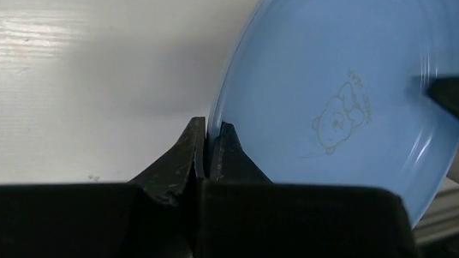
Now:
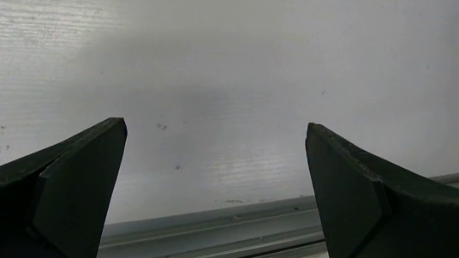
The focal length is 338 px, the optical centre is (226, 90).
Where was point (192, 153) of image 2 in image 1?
hidden
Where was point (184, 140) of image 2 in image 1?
hidden
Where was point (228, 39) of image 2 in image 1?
[158, 90]
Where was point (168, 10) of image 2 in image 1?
[96, 66]
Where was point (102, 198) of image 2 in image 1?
on the gripper
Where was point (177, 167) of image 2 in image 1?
hidden
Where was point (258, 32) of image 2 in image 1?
[189, 81]
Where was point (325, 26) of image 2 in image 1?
hidden
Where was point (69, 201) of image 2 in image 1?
on the gripper
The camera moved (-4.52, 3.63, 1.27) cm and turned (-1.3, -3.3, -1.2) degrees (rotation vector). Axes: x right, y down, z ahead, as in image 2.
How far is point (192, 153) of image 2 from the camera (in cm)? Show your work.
Same point in image 1: hidden, so can't triangulate
Estimated depth: about 30.0 cm
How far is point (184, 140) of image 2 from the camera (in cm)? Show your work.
Same point in image 1: hidden, so can't triangulate
Estimated depth: about 29.7 cm
